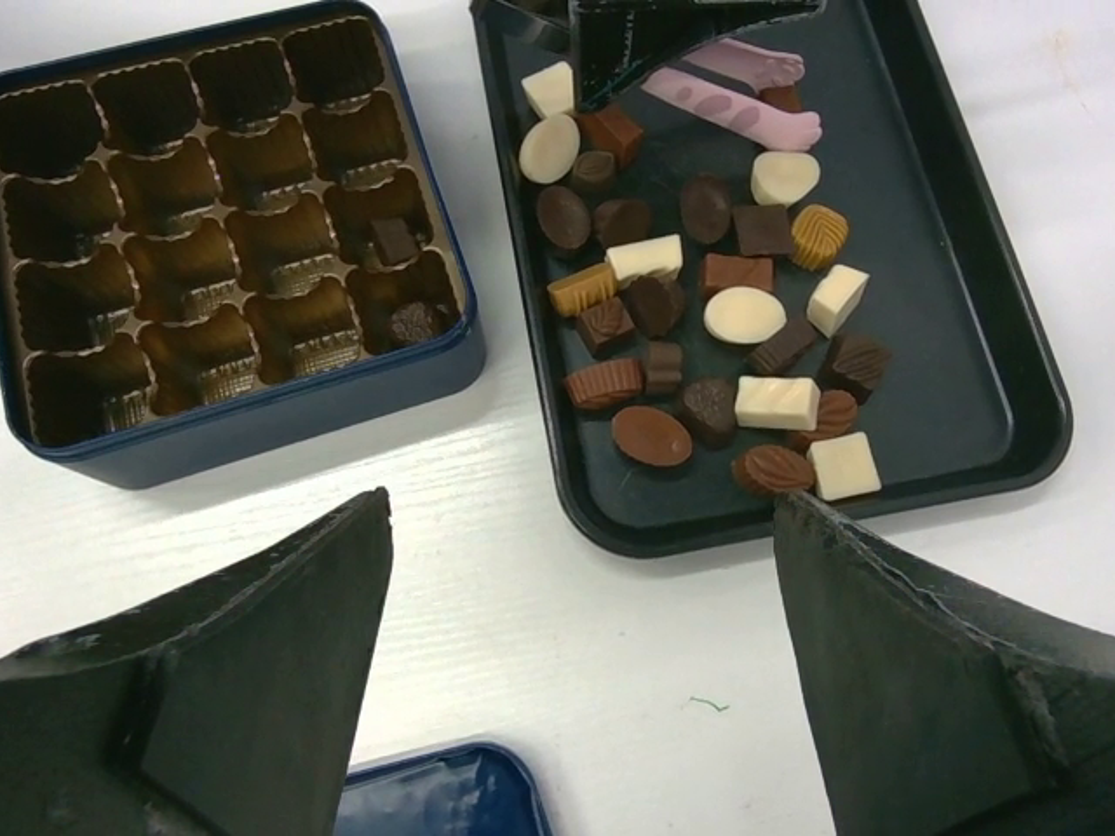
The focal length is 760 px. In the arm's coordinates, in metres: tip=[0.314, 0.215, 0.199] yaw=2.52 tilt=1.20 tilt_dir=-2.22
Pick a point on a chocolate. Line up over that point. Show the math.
Chocolate: pixel (650, 436)
Where the gripper would land: (551, 590)
Offset right in the picture ~ 0.042 m
Offset up in the picture ~ 0.066 m
Picture right, in the arm's axes = (cos(yaw), sin(yaw)) = (cos(2.52), sin(2.52)) = (-0.813, 0.582)
Picture up, in the arm's axes = (-sin(yaw), cos(yaw)) = (-0.582, -0.813)
Move = offset right * picture right + offset up * picture up = 0.042 * (-0.813, 0.582) + 0.066 * (-0.582, -0.813) = (-0.073, -0.029) m
Goal = tip + move = (0.314, 0.215) + (-0.073, -0.029) = (0.241, 0.186) m
Length of the move = sqrt((-0.073)**2 + (-0.029)**2) = 0.079 m
Already lined up (within 0.02 m)? 0.079 >= 0.02, so no
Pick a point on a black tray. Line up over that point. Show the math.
Black tray: pixel (964, 418)
Where the gripper would land: (551, 590)
Offset right in the picture ~ 0.199 m
Offset up in the picture ~ 0.082 m
Picture right, in the arm's axes = (cos(yaw), sin(yaw)) = (cos(2.52), sin(2.52)) = (-0.813, 0.582)
Picture up, in the arm's axes = (-sin(yaw), cos(yaw)) = (-0.582, -0.813)
Move = offset right * picture right + offset up * picture up = 0.199 * (-0.813, 0.582) + 0.082 * (-0.582, -0.813) = (-0.210, 0.049) m
Goal = tip + move = (0.314, 0.215) + (-0.210, 0.049) = (0.104, 0.264) m
Length of the move = sqrt((-0.210)**2 + 0.049**2) = 0.216 m
Already lined up (within 0.02 m)? 0.216 >= 0.02, so no
